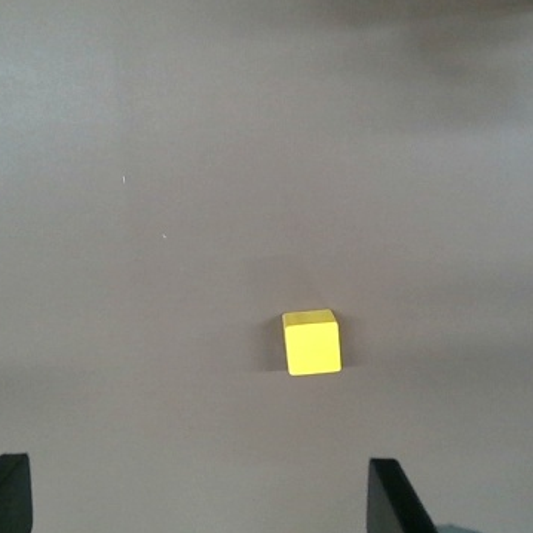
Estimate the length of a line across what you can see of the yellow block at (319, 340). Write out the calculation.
Real size ≈ 5.0 cm
Edge pixels: (286, 344), (339, 339)
Size in the image = √((339 − 286)² + (344 − 339)²) = 53 px
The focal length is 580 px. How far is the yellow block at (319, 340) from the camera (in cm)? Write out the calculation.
Distance = focal length × real size / size in the image = 580 × 5.0 / 53 = 54.7 cm
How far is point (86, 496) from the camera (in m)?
0.628
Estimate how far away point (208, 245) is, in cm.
57.5
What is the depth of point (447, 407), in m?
0.599
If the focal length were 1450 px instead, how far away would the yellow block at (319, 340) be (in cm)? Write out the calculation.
Distance = focal length × real size / size in the image = 1450 × 5.0 / 53 = 136.8 cm
